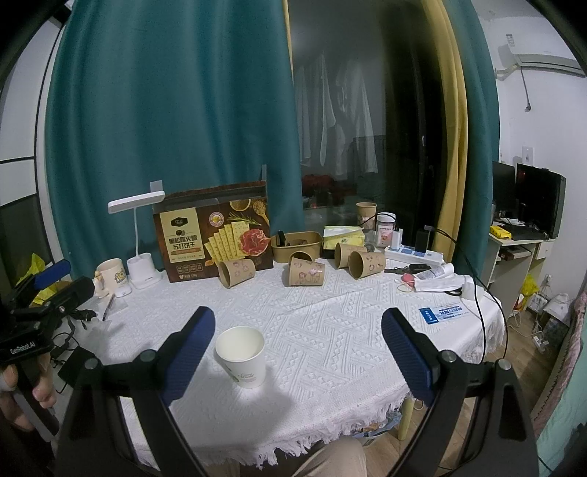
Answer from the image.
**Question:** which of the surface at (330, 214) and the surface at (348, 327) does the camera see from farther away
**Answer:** the surface at (330, 214)

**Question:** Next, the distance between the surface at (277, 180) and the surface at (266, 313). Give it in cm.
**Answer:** ~41.0 cm

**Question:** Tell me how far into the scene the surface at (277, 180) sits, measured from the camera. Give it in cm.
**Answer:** ~68.5 cm

